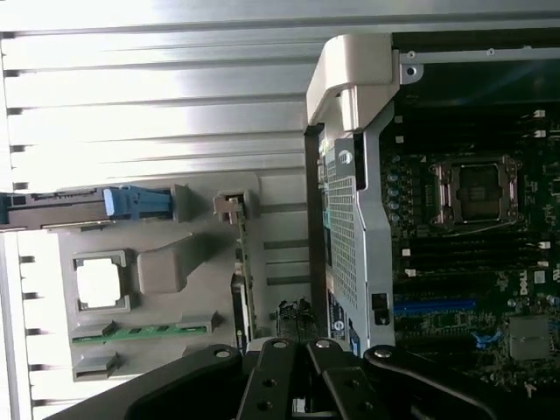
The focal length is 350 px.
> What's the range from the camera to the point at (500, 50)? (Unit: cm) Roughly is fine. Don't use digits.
Twenty-one centimetres
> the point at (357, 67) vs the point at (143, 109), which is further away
The point at (143, 109)
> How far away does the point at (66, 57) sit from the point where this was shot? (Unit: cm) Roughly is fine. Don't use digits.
Thirty-seven centimetres
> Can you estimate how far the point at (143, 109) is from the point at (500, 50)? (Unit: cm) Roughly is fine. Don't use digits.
Thirty-two centimetres
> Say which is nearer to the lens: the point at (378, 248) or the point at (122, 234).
The point at (378, 248)
